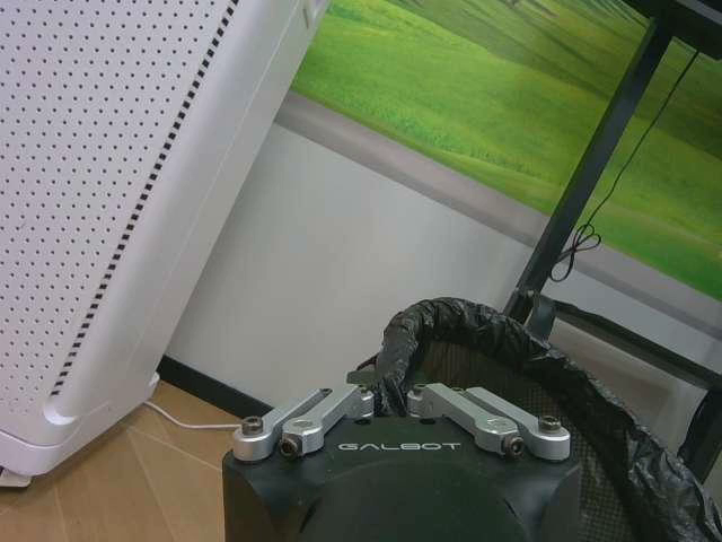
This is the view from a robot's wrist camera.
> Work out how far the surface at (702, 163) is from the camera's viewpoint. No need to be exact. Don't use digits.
one thousand fifty-one millimetres
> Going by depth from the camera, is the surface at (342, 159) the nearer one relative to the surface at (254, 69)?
nope
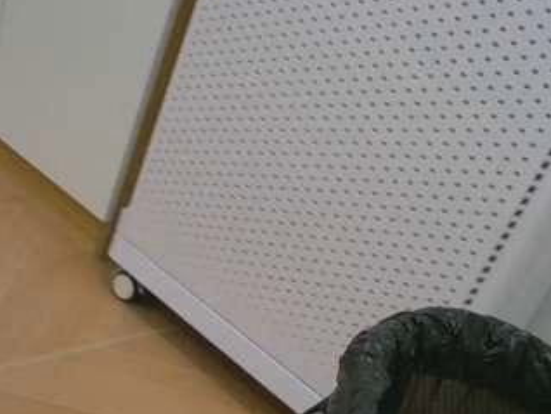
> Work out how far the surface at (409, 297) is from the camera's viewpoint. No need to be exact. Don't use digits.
seven hundred seventy-one millimetres
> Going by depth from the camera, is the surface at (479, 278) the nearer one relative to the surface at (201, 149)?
yep
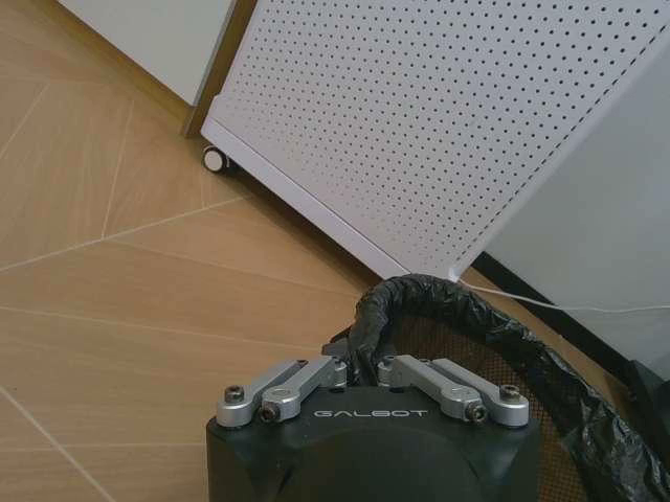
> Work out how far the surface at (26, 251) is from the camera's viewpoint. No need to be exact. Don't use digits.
four hundred seventy-five millimetres
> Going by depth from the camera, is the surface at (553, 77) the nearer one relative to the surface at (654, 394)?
yep
